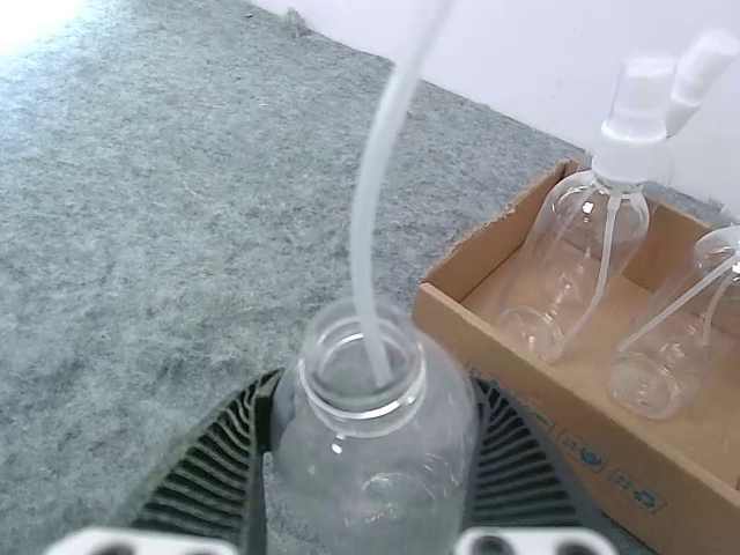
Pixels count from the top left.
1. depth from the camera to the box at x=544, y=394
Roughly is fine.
0.20 m
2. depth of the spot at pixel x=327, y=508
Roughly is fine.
0.11 m
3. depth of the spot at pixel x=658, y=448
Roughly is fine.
0.18 m
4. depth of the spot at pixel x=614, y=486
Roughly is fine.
0.20 m
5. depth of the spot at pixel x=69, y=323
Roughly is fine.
0.25 m
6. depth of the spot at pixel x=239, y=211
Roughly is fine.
0.32 m
